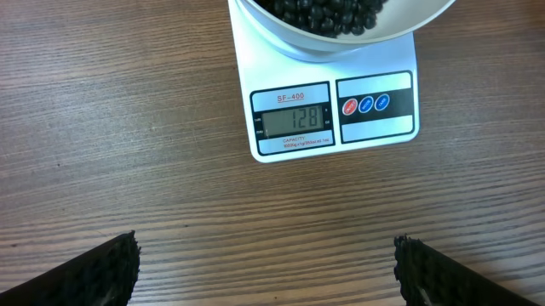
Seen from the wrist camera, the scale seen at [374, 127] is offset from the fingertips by 9 cm to the right.
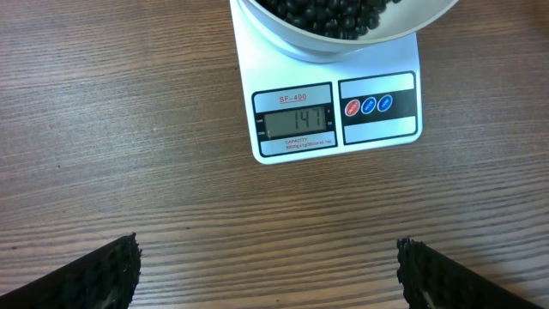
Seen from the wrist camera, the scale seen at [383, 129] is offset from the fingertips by 9 cm to the right.
